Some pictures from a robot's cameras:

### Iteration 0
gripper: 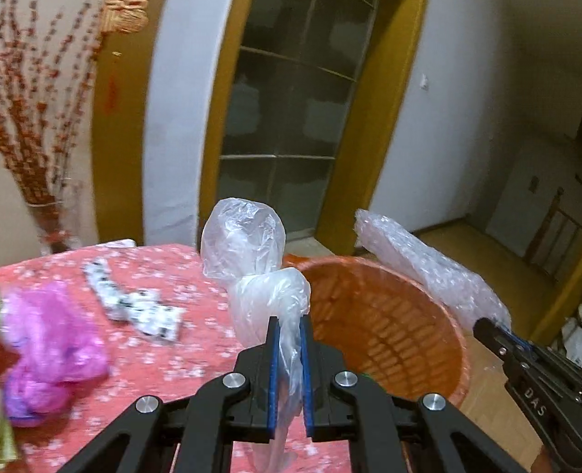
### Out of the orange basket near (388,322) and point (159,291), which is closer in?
point (159,291)

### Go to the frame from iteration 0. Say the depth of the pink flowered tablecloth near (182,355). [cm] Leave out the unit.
24.3

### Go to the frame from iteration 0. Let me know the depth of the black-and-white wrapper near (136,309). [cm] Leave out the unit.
25.5


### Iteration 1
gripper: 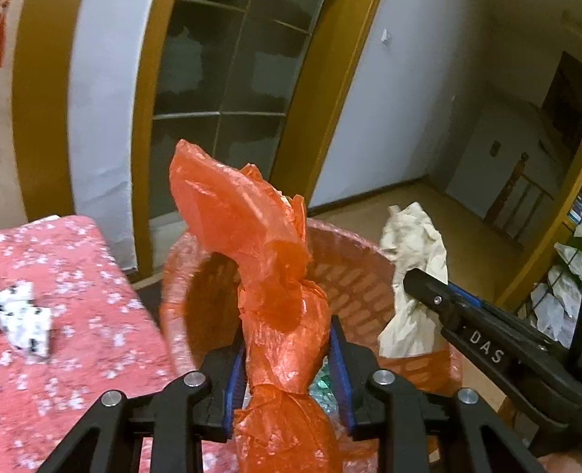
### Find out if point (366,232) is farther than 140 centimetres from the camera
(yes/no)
yes

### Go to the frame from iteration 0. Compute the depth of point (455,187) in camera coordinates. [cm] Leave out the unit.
253.0

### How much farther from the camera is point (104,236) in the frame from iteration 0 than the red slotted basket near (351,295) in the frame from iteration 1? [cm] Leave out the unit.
39.4

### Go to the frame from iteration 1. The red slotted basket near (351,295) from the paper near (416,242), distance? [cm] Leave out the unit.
19.5

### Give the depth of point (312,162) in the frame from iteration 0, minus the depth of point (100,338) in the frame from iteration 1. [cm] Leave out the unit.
144.6

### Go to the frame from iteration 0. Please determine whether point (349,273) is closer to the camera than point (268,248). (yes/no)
no

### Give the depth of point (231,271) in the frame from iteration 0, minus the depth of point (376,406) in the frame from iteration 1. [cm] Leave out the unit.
7.8

